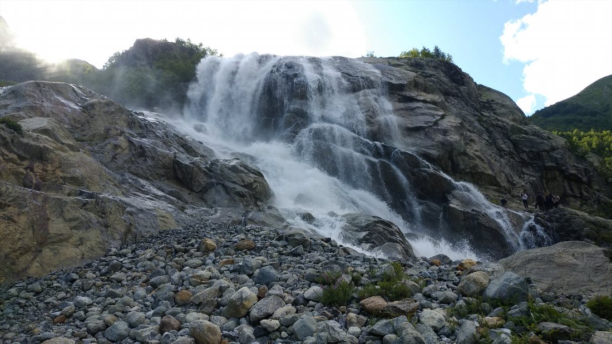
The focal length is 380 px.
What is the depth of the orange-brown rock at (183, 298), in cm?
682.4
